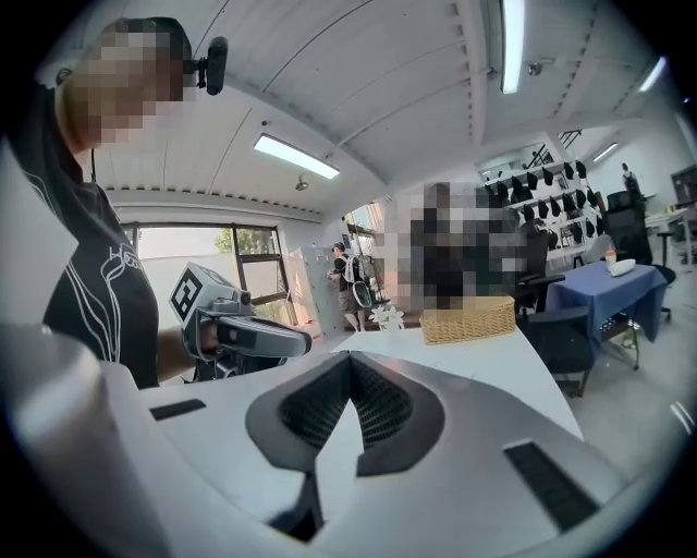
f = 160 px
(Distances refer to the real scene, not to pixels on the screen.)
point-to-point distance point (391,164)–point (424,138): 0.77 metres
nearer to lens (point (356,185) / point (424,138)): point (424,138)
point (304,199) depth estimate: 3.30 metres
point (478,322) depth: 0.43 metres
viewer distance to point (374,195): 3.43 metres
